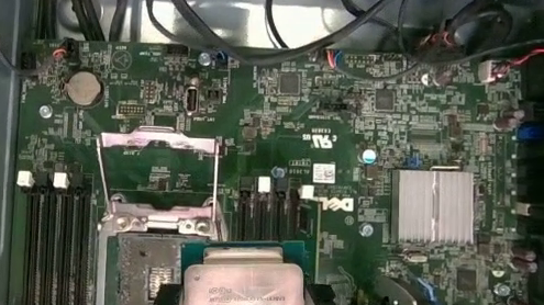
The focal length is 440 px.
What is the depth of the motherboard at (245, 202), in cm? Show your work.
Physical size: about 29.9 cm
Edges: (15, 199), (514, 206)
Apparent size = sqrt((514 - 15)^2 + (206 - 199)^2) = 499 px
Depth = focal length * physical size / apparent size = 440 * 29.9 / 499 = 26.4 cm
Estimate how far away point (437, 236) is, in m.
0.248
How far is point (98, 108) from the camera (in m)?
0.262
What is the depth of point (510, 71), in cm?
26.5
